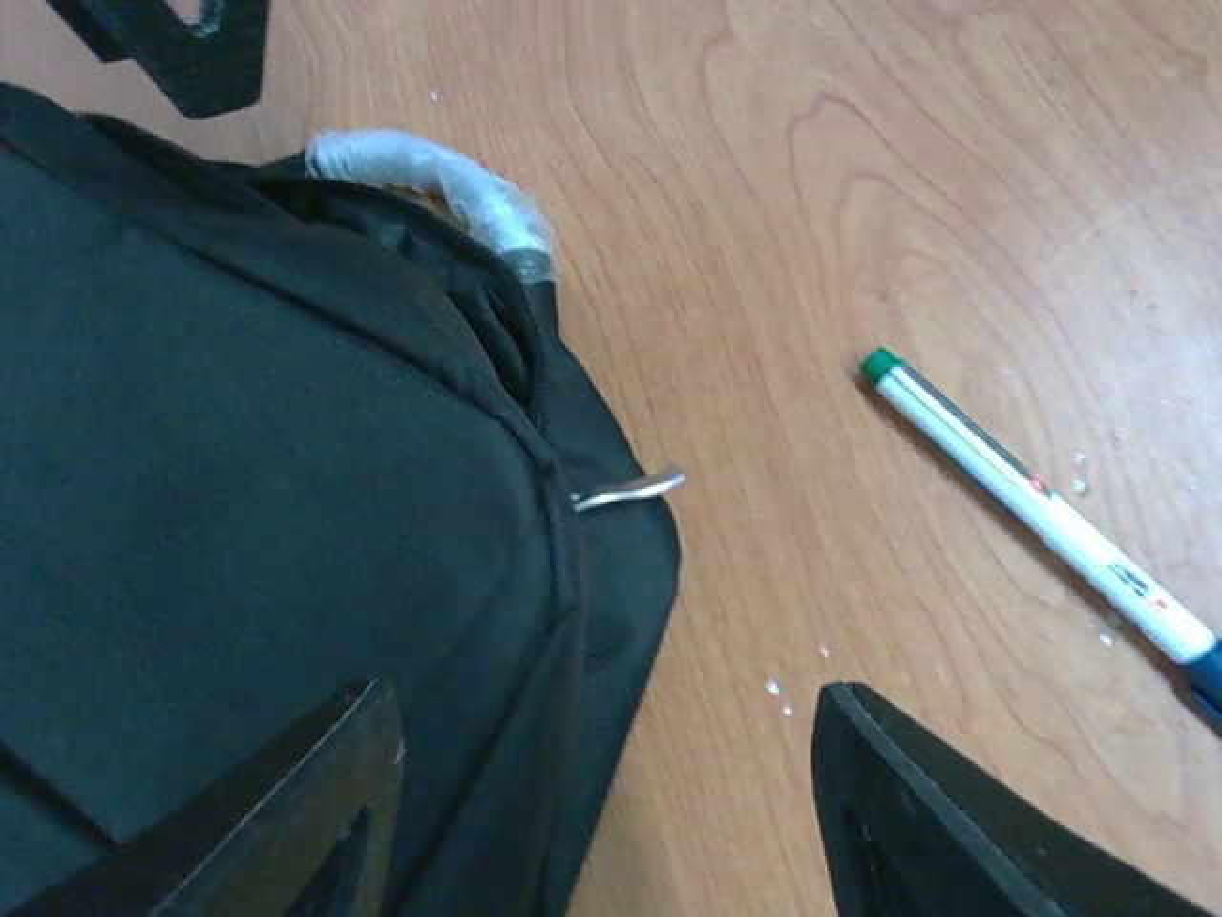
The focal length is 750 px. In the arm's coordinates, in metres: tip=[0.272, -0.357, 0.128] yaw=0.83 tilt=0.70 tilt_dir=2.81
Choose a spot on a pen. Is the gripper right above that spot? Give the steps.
Pen: pixel (1173, 629)
Going straight down, the gripper lands at: (744, 668)
Error right in the picture ≈ 0.098 m
Error up in the picture ≈ 0.012 m
Picture right, in the arm's axes = (cos(yaw), sin(yaw)) = (cos(0.83), sin(0.83)) = (0.675, 0.738)
Picture up, in the arm's axes = (-sin(yaw), cos(yaw)) = (-0.738, 0.675)
Move = error right · picture right + error up · picture up = 0.098 · (0.675, 0.738) + 0.012 · (-0.738, 0.675) = (0.057, 0.080) m
Target = tip + move = (0.272, -0.357) + (0.057, 0.080) = (0.329, -0.277) m
Distance to move = √(0.057² + 0.080²) = 0.098 m
Lined up (within 0.02 m)? 0.098 ≥ 0.02, so no
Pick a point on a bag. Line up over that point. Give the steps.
Bag: pixel (308, 434)
Going straight down, the gripper lands at: (744, 668)
Error right in the picture ≈ -0.074 m
Error up in the picture ≈ 0.051 m
Picture right, in the arm's axes = (cos(yaw), sin(yaw)) = (cos(0.83), sin(0.83)) = (0.675, 0.738)
Picture up, in the arm's axes = (-sin(yaw), cos(yaw)) = (-0.738, 0.675)
Move = error right · picture right + error up · picture up = -0.074 · (0.675, 0.738) + 0.051 · (-0.738, 0.675) = (-0.088, -0.020) m
Target = tip + move = (0.272, -0.357) + (-0.088, -0.020) = (0.184, -0.377) m
Distance to move = √((-0.088)² + (-0.020)²) = 0.090 m
Lined up to begin with (within 0.02 m)? 0.090 ≥ 0.02, so no
